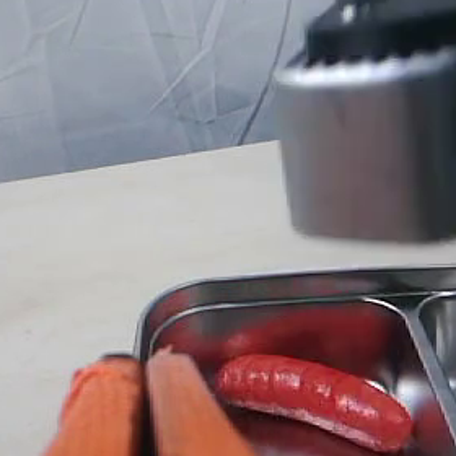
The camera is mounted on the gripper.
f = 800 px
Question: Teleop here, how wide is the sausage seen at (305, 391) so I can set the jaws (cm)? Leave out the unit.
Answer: 3

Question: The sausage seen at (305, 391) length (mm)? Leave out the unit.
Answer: 93

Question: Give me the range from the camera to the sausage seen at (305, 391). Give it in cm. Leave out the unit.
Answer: 39

